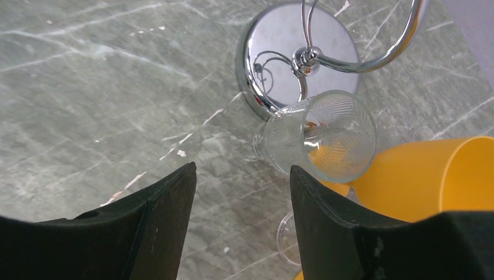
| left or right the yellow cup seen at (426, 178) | right |
